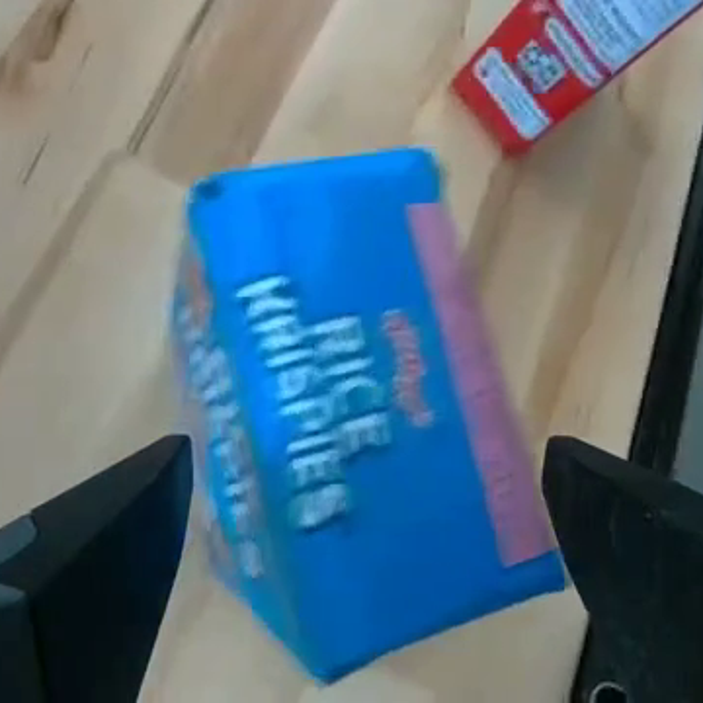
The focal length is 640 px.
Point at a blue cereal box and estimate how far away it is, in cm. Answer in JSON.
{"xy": [377, 526], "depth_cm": 8.5}
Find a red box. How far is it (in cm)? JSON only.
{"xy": [563, 45], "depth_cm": 21.6}
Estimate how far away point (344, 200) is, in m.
0.09
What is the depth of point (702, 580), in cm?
6.9
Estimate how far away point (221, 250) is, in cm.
8.9
